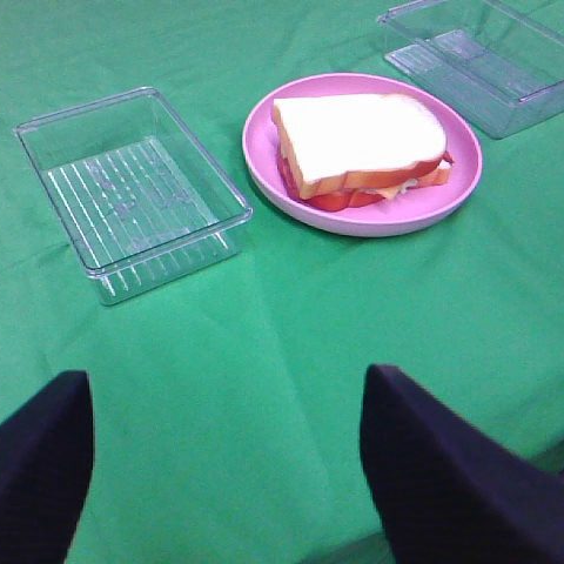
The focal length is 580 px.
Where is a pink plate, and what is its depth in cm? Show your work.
Position in the image: (418, 208)
Edge pixels: (243, 144), (480, 166)
Size in the image = sqrt((480 - 243)^2 + (166 - 144)^2) = 238 px
Actual size: about 20.7 cm
Distance from the camera = focal length * actual size / size in the image = 580 * 20.7 / 238 = 50.4 cm
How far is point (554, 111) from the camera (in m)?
0.588
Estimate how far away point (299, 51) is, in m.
0.679
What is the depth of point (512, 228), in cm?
49.6
